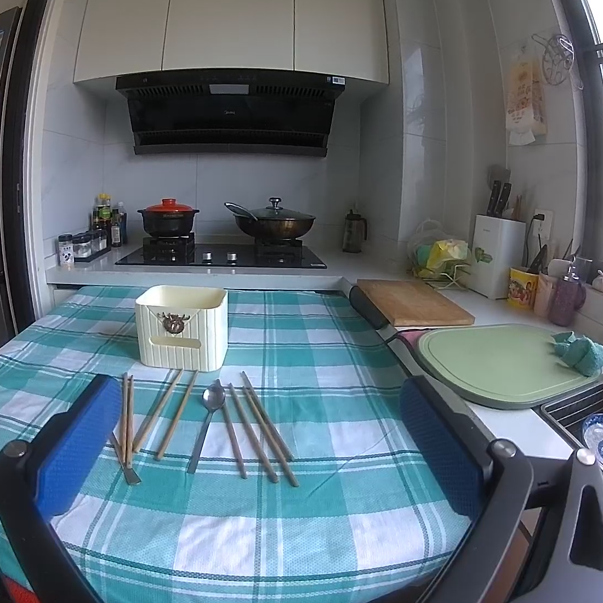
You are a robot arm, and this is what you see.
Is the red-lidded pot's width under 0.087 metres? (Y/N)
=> N.
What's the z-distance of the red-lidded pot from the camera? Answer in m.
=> ~1.248 metres.
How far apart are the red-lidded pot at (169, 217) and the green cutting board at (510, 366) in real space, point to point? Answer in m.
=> ~1.178 metres.
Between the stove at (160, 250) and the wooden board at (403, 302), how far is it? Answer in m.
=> ~0.914 metres.
